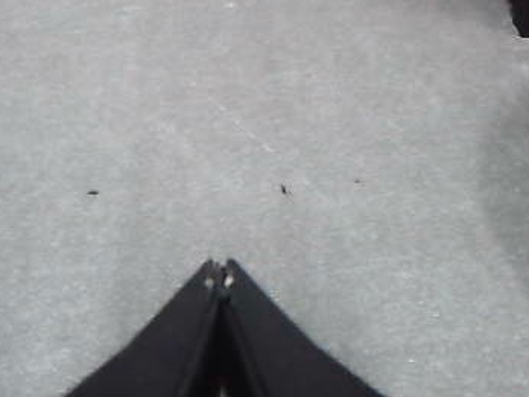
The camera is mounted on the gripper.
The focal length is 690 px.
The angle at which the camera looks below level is 47°.
